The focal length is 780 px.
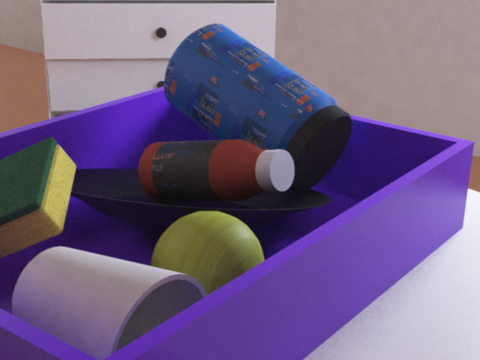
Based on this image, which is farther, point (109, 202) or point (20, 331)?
point (109, 202)

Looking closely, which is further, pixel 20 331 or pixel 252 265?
pixel 252 265

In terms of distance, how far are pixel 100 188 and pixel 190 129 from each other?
18.1cm

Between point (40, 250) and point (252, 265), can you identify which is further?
point (40, 250)

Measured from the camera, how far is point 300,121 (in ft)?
1.96

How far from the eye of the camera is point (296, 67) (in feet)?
11.87

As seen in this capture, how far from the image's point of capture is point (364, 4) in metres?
3.31

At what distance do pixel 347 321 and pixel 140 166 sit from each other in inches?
8.43

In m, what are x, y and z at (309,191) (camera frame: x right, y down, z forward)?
(0.057, 0.009, 0.639)

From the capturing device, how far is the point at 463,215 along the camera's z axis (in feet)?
2.10

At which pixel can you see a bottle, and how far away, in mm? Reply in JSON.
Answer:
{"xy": [213, 170], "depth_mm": 574}

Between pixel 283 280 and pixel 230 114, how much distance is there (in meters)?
0.22

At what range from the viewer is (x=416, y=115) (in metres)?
3.30

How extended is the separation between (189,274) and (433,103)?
2.92 m

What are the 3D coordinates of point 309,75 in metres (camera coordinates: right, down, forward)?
(0.317, -0.478, 3.583)

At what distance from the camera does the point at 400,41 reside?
3.25 metres

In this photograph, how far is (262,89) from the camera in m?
0.61

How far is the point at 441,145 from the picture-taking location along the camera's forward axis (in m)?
0.63
